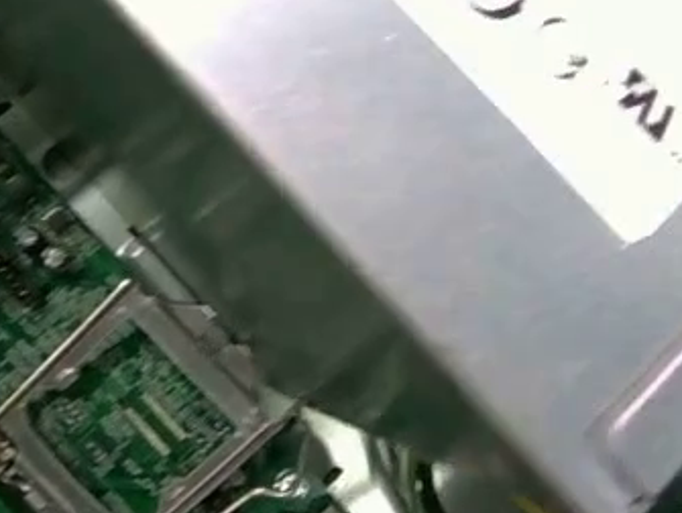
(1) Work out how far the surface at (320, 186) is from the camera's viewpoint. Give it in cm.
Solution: roughly 6.8 cm
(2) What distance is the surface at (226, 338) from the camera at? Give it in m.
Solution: roughly 0.204 m
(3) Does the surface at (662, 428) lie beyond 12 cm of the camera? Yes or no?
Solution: no
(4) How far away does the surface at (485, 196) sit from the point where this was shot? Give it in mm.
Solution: roughly 72 mm
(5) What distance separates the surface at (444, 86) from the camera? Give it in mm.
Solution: roughly 72 mm
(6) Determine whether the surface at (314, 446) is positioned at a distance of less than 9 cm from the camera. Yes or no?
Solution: no
